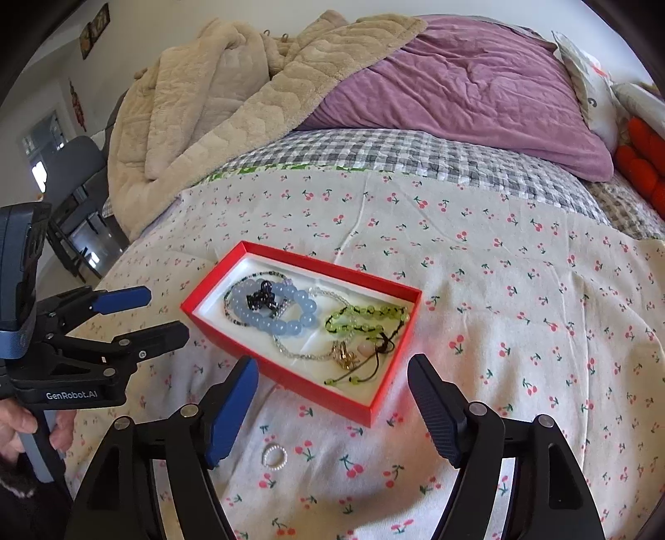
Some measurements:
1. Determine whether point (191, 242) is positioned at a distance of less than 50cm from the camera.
yes
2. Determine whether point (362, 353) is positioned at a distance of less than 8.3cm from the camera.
no
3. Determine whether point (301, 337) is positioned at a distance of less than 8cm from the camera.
no
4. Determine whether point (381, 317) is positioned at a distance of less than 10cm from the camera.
no
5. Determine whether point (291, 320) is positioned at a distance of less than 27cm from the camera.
yes
